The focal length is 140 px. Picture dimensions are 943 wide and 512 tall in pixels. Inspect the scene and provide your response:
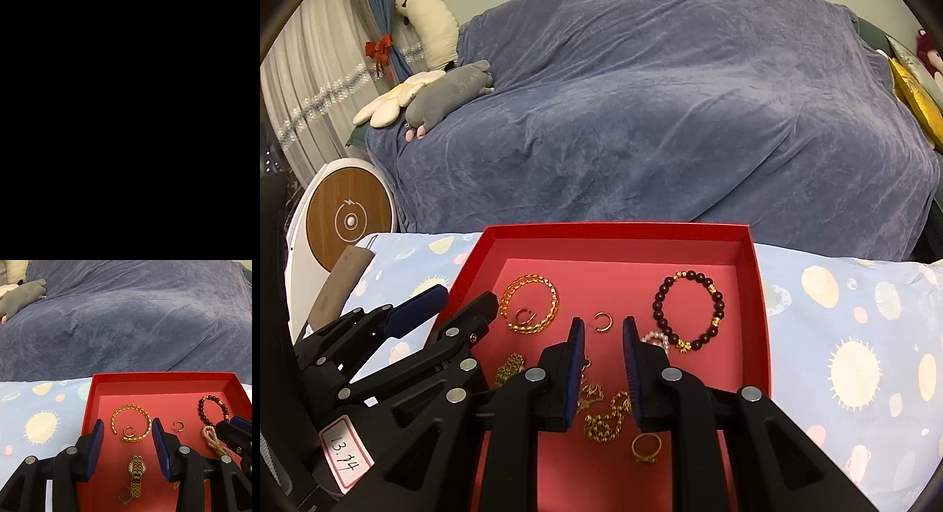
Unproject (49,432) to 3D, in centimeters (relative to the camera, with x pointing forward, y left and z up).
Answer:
(19.0, 11.9, -7.2)

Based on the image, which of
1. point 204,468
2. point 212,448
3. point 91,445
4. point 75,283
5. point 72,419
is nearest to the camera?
point 204,468

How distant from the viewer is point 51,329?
1.924 feet

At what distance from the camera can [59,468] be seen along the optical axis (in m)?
0.059

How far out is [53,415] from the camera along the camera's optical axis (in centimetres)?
21.1

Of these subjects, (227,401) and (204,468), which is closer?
(204,468)

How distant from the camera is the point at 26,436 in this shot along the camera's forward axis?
0.598 feet

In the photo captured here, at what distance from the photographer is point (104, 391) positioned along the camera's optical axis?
227 millimetres

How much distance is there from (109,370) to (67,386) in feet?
1.489

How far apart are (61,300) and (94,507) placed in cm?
92.7

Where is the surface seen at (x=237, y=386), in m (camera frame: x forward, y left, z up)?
(0.188, -0.188, 0.000)

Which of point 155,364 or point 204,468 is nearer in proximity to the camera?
point 204,468

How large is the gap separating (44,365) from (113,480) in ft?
2.455

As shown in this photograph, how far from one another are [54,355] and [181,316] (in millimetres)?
645

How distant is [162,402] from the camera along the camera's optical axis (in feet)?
0.733

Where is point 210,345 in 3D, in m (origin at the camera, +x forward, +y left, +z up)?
(0.594, -0.408, 0.201)

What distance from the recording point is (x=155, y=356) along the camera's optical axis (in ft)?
2.096

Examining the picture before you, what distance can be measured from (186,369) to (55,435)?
0.640m

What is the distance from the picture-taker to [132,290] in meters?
0.710

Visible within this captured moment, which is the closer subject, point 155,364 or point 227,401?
point 227,401

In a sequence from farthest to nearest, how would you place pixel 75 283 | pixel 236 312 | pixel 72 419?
pixel 75 283, pixel 236 312, pixel 72 419

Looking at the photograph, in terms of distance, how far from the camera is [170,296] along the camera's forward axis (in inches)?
25.71

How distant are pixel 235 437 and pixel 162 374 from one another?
5.44 inches
